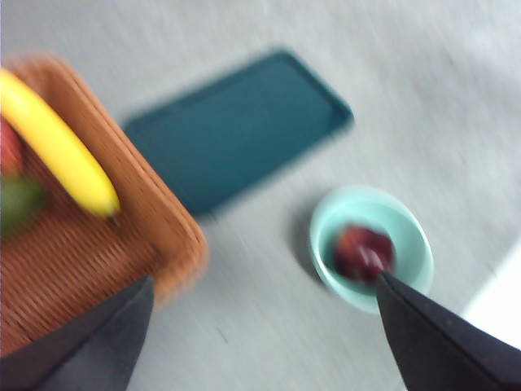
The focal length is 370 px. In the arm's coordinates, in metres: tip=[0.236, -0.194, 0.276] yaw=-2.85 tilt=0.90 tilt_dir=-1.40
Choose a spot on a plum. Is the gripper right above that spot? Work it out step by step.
Plum: at (363, 252)
Going straight down, the gripper lands at: (230, 367)
Gap right in the image ≈ 0.123 m
Gap up in the image ≈ 0.097 m
Image right, in the arm's axes = (cos(yaw), sin(yaw)) = (cos(-2.85), sin(-2.85)) = (-0.958, -0.287)
Image up, in the arm's axes = (-sin(yaw), cos(yaw)) = (0.287, -0.958)
Move = gap right × image right + gap up × image up = 0.123 × (-0.958, -0.287) + 0.097 × (0.287, -0.958) = (-0.090, -0.128) m
Goal = tip + move = (0.236, -0.194) + (-0.090, -0.128) = (0.146, -0.322) m
Distance to move = √((-0.090)² + (-0.128)²) = 0.156 m
Lined up (within 0.02 m)? 0.156 ≥ 0.02, so no
